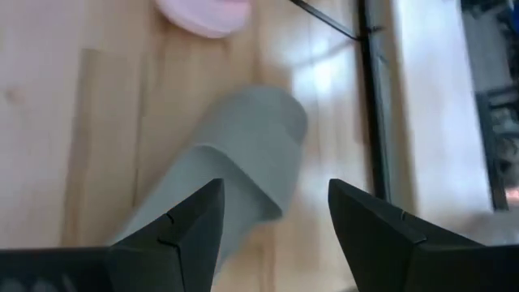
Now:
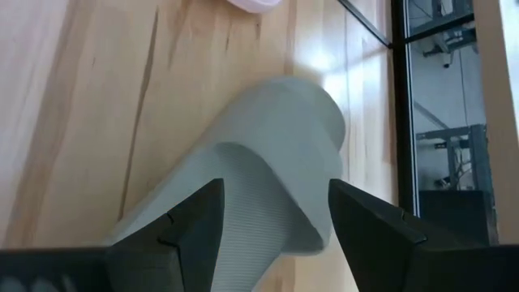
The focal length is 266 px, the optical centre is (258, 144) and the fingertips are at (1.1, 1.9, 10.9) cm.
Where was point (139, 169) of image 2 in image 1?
[144, 165]
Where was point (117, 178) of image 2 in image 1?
[127, 174]
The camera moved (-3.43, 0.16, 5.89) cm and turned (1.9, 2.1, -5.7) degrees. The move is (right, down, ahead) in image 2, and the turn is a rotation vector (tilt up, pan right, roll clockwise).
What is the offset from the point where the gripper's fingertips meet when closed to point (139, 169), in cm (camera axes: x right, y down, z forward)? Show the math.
In image 1: (144, 165)
Lens distortion: small
With the camera's turn undone = (144, 165) rotated by (-1.9, -2.1, 5.7) degrees = (130, 162)
Disparity in x = 130 − 139 = -9 px, too small to triangulate
Depth by eye ≈ 15.5 cm
Right of the camera = (x − centre x) × depth ÷ focal length = (139 − 258) × 15.5 ÷ 266 = -6.9 cm
Down from the camera = (y − centre y) × depth ÷ focal length = (169 − 144) × 15.5 ÷ 266 = 1.5 cm
Offset = (right, down, depth) − fingertips = (-6.9, 1.5, 15.5) − (1.1, 1.9, 10.9) = (-8.0, -0.4, 4.6) cm
Is that point where the fingertips would close? no
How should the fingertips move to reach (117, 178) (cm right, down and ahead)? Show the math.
In image 1: (127, 174)
Lens distortion: small
With the camera's turn undone = (127, 174) rotated by (-1.9, -2.1, 5.7) degrees = (111, 170)
Disparity in y = 170 − 178 = -8 px, too small to triangulate
Depth by eye ≈ 14.7 cm
Right of the camera = (x − centre x) × depth ÷ focal length = (117 − 258) × 14.7 ÷ 266 = -7.8 cm
Down from the camera = (y − centre y) × depth ÷ focal length = (178 − 144) × 14.7 ÷ 266 = 1.9 cm
Offset = (right, down, depth) − fingertips = (-7.8, 1.9, 14.7) − (1.1, 1.9, 10.9) = (-8.9, 0.0, 3.8) cm
Is that point where the fingertips would close? no
